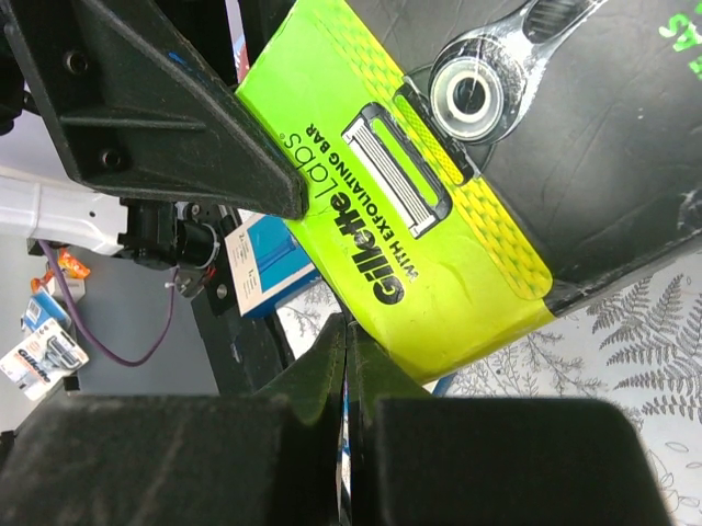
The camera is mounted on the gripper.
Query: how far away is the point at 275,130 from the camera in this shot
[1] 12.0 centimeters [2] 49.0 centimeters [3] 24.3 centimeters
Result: [1]
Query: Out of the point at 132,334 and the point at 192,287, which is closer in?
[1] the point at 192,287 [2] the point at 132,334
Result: [1]
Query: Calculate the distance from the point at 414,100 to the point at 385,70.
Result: 1.0 centimeters
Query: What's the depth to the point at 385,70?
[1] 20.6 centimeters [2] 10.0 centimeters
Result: [2]
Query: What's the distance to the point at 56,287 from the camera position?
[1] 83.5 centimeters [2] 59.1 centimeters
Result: [1]
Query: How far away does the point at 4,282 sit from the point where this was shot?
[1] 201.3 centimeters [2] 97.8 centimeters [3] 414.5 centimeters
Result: [2]
